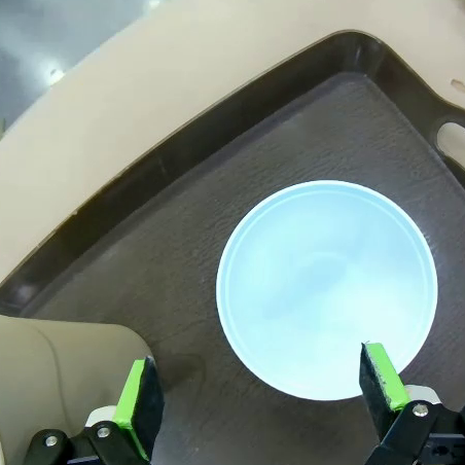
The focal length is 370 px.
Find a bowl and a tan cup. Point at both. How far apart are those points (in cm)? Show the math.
Bowl: at (327, 287), depth ≈ 19.7 cm
Tan cup: at (40, 378), depth ≈ 11.6 cm
Gap in the image plane ≈ 12.1 cm
Depth gap = 19.7 − 11.6 = 8.1 cm
Straight-line distance = √(gap in the image plane² + depth gap²) = √(12.1² + 8.1²) = 14.6 cm
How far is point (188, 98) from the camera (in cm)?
27.6
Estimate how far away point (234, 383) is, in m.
0.236
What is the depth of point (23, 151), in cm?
28.3
